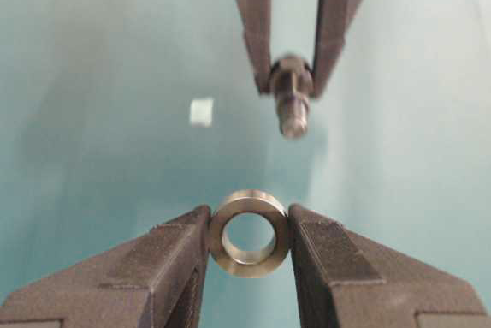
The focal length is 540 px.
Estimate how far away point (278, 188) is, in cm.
29.0
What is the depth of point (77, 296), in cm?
8.1
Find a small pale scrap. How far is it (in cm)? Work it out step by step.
Pixel: (200, 106)
Opposite edges: (190, 112), (212, 112)
Apparent size = 212 - 190 = 22 px
Real size: about 1.2 cm
Depth = focal length * real size / apparent size = 540 * 1.2 / 22 = 29.5 cm
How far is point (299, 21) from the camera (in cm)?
34.8
